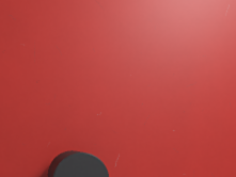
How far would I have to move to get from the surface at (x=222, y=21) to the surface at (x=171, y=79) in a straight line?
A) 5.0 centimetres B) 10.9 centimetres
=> B
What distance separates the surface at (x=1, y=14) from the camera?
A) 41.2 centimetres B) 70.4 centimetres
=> A
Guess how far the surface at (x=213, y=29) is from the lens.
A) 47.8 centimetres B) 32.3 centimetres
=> A
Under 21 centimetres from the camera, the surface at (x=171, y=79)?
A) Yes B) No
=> B
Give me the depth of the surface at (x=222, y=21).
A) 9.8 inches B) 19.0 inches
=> B
